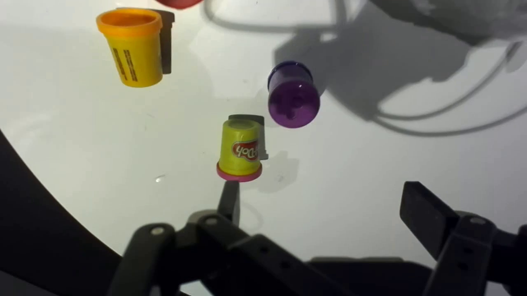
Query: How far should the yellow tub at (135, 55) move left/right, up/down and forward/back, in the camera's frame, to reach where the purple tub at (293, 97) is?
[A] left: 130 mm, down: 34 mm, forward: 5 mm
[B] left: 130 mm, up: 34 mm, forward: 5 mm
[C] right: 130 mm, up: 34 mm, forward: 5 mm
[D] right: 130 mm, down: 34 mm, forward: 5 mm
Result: [D]
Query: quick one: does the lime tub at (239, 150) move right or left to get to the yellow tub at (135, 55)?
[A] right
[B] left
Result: [B]
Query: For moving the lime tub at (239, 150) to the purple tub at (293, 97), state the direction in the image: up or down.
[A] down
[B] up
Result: [B]
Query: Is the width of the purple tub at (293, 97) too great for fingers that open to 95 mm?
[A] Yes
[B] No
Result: [B]
